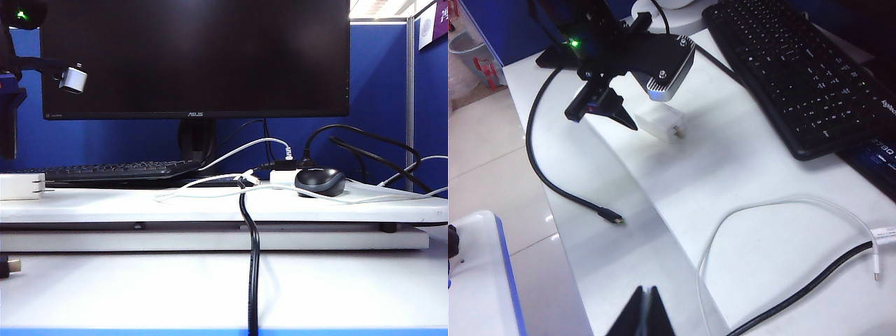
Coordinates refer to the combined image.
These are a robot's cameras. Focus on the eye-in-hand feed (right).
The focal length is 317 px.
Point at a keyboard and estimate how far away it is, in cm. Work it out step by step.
Position in the image: (798, 70)
Endpoints: (758, 103), (838, 47)
Size in the image = sqrt((838 - 758)^2 + (103 - 47)^2) = 98 px
Actual size: about 15.4 cm
Depth = focal length * actual size / size in the image = 317 * 15.4 / 98 = 49.8 cm
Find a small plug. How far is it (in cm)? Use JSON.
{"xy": [611, 216], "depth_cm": 46.1}
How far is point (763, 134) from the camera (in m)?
0.464
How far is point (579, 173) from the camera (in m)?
0.533
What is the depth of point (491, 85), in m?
2.127
